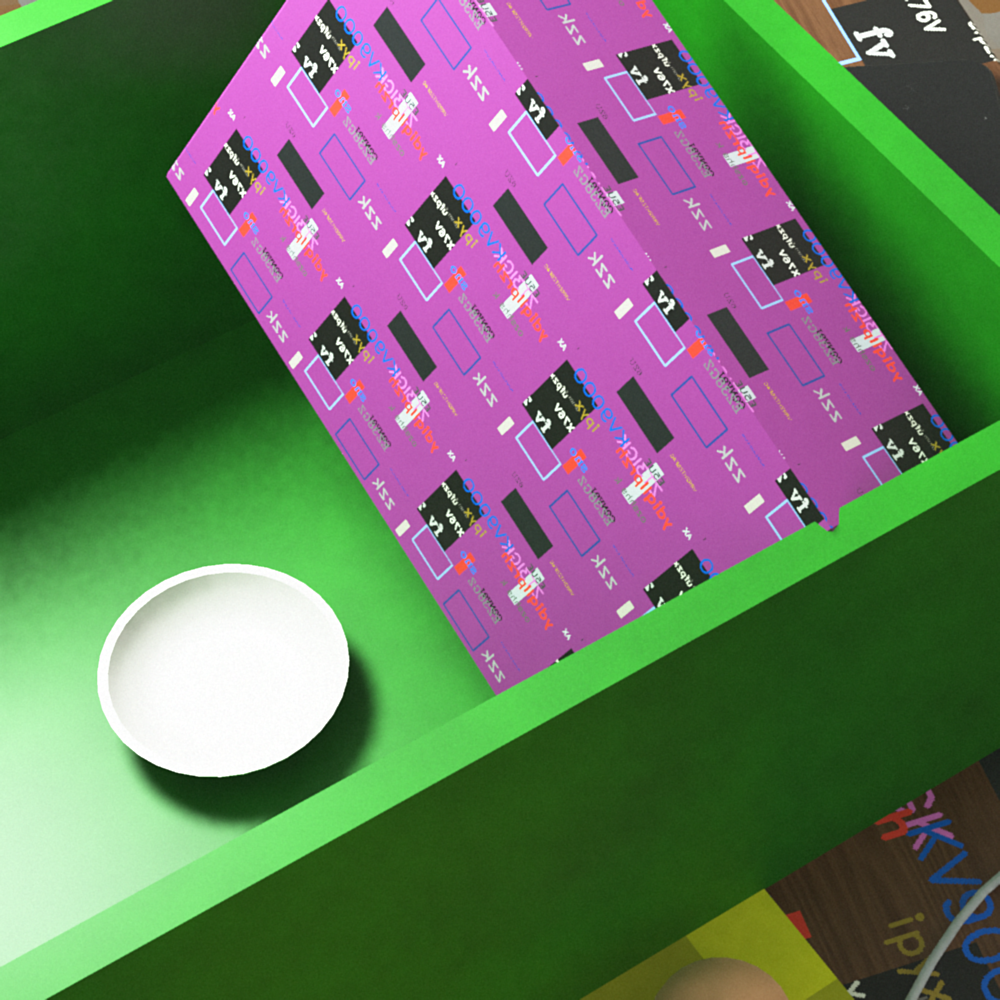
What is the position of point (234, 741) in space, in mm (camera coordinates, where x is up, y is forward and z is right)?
(-77, 749, -85)

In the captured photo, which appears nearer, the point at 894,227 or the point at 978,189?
the point at 894,227

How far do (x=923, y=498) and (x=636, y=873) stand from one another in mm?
139

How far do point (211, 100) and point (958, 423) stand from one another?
0.265 meters

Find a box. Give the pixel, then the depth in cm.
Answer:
[544, 306], 63.8 cm

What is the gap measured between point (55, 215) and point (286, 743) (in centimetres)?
18.9

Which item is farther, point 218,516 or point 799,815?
point 218,516

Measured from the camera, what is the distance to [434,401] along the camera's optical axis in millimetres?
681

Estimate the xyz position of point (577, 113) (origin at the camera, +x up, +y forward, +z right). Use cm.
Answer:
(10.2, 62.0, 2.0)

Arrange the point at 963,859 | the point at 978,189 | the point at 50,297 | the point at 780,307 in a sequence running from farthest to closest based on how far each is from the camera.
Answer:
the point at 978,189 > the point at 50,297 > the point at 963,859 > the point at 780,307

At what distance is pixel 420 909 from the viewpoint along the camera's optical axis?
0.596m

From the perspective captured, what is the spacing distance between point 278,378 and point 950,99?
28.8 cm

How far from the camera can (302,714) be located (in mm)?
752

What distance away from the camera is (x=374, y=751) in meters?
0.750

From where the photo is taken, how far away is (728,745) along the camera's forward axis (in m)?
0.631

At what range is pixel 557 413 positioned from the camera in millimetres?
647

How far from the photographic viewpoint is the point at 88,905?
72.0cm

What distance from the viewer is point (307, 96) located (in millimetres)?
678
